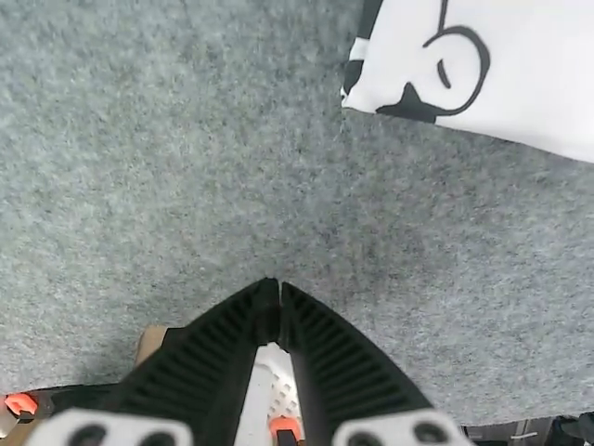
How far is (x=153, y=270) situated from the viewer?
227 millimetres

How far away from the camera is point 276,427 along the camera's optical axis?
0.851 ft

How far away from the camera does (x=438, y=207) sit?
19.1 cm

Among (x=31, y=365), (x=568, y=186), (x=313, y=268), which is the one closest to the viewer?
(x=568, y=186)

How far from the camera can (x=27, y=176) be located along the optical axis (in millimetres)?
199

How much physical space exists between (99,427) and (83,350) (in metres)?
0.23

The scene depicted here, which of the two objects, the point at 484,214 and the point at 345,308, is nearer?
the point at 484,214

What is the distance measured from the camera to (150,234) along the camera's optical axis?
0.21 m

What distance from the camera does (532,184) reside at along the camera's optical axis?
182 millimetres

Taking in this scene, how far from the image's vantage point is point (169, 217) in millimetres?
206

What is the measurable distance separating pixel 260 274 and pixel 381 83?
0.395 ft

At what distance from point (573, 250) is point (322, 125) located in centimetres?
13.4

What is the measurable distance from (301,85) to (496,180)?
0.09 m

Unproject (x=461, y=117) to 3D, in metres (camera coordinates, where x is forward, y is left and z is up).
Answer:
(0.147, -0.055, 0.037)

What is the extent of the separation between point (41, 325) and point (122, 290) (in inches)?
2.78

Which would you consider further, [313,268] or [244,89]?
[313,268]

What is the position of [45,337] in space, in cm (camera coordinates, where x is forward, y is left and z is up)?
(26.8, 16.6, -7.3)

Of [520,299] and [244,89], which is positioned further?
[520,299]

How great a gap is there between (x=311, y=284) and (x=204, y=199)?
7.2 centimetres

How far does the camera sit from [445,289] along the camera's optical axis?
21.7 cm

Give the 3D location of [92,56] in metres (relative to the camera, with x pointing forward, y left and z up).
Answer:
(0.165, 0.084, 0.066)

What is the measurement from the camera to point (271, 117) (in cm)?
17.3

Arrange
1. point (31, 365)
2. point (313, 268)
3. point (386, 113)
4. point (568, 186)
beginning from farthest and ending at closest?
1. point (31, 365)
2. point (313, 268)
3. point (568, 186)
4. point (386, 113)
